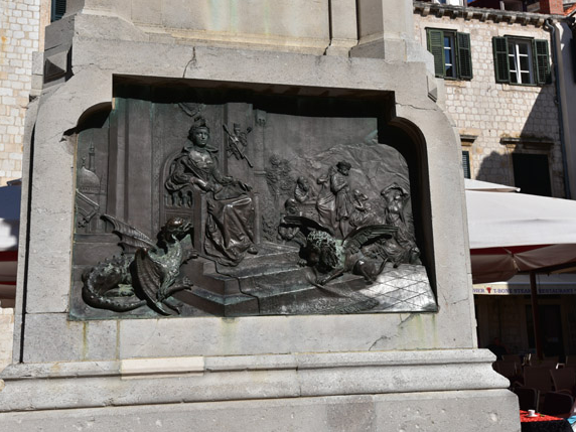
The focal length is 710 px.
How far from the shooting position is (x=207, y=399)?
15.3ft

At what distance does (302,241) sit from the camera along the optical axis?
5411mm

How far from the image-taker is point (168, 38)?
5499mm

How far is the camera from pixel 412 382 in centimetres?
496

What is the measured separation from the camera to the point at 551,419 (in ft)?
19.8

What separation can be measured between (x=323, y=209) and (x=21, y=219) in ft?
7.12

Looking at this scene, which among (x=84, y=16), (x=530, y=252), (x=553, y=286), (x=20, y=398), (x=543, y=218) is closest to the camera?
(x=20, y=398)

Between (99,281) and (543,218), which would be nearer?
(99,281)

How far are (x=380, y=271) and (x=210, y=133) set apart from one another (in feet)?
5.40

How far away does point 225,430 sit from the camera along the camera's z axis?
460 cm

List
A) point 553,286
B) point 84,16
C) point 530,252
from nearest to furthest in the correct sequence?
point 84,16
point 530,252
point 553,286

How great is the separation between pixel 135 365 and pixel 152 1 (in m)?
2.81

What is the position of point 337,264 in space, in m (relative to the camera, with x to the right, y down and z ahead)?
(0.37, 0.36, 5.28)

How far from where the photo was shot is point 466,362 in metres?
5.13

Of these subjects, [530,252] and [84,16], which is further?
[530,252]

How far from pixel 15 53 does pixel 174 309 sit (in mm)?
13449

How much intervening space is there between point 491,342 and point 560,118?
7.54 meters

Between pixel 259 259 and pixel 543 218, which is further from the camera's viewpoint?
pixel 543 218

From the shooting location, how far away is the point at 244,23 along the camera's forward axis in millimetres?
5755

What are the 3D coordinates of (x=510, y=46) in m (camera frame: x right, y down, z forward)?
(7.18, -5.47, 22.97)

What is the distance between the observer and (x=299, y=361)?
192 inches

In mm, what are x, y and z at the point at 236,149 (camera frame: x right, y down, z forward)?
(-390, -499, 5358)

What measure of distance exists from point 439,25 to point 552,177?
5961 mm
